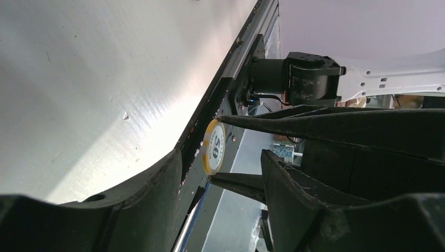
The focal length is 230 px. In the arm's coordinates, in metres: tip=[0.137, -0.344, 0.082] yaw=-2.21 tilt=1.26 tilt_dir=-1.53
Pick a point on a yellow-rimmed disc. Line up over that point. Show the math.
Yellow-rimmed disc: at (214, 147)
Spot straight below the gripper: (221, 153)
Offset right in the picture ≈ 0.005 m, after correcting for the viewing angle (in raw pixels, the point is left of the landing spot)
Offset up in the picture ≈ 0.001 m
Picture right, in the arm's axes = (cos(yaw), sin(yaw)) = (cos(-2.21), sin(-2.21)) = (-0.597, -0.803)
Picture up, in the arm's axes = (-sin(yaw), cos(yaw)) = (0.803, -0.597)
Move = offset right × picture right + offset up × picture up = 0.005 × (-0.597, -0.803) + 0.001 × (0.803, -0.597) = (-0.002, -0.005) m
Target = tip + move = (0.137, -0.344) + (-0.002, -0.005) = (0.135, -0.349) m
Length of the move = √((-0.002)² + (-0.005)²) = 0.005 m
Already lined up (within 0.02 m)? 0.005 < 0.02, so yes
